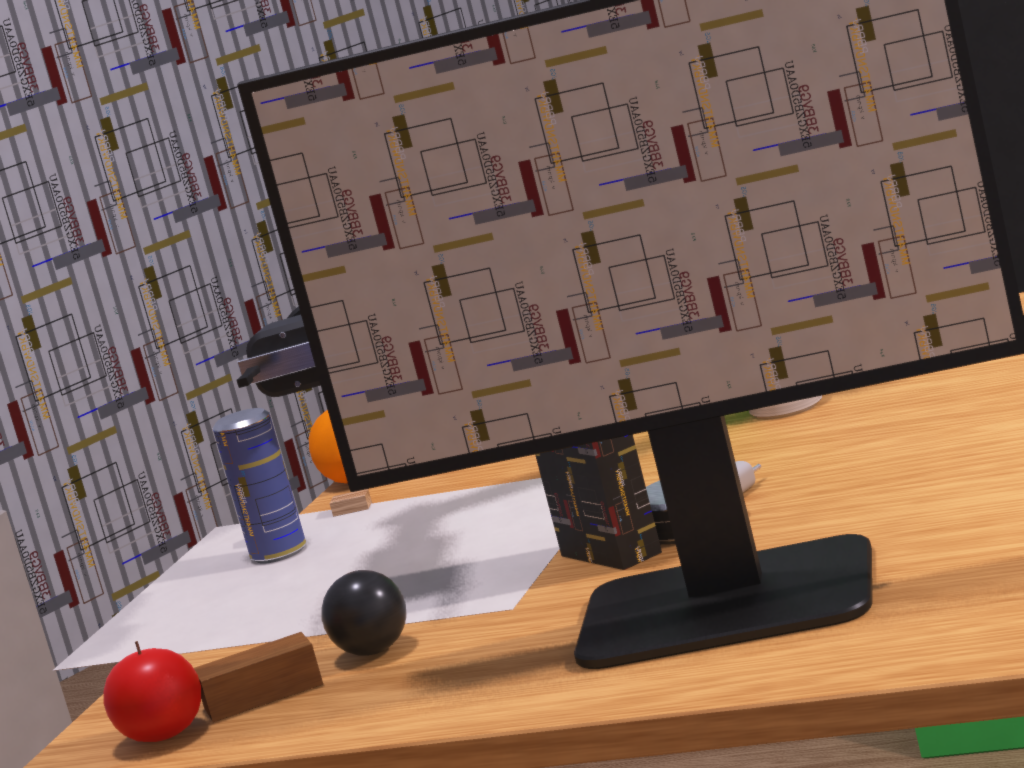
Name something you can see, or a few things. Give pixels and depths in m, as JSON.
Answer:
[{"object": "can", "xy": [259, 485], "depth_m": 2.311}, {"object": "ball", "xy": [363, 612], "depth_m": 1.980}]

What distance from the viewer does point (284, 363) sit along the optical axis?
2.086 m

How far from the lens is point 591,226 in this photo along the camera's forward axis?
1.851 meters

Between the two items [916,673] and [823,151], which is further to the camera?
[823,151]

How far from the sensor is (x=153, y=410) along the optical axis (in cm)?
503.5

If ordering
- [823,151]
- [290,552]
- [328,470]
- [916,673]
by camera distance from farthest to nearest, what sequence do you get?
1. [328,470]
2. [290,552]
3. [823,151]
4. [916,673]

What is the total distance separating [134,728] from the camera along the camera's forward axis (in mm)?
1919

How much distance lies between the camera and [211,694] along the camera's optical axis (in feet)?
6.405

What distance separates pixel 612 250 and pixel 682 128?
102 mm

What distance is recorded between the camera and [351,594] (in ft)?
6.513

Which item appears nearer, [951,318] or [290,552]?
[951,318]

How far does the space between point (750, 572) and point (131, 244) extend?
324.5 cm

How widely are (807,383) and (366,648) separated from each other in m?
0.407

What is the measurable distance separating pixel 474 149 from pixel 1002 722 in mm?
1899

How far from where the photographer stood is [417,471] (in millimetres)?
1920

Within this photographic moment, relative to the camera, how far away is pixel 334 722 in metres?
1.890

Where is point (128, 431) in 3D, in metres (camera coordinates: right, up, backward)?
(-0.744, -0.092, -4.992)

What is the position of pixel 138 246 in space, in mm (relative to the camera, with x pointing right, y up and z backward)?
(-728, 268, -5013)
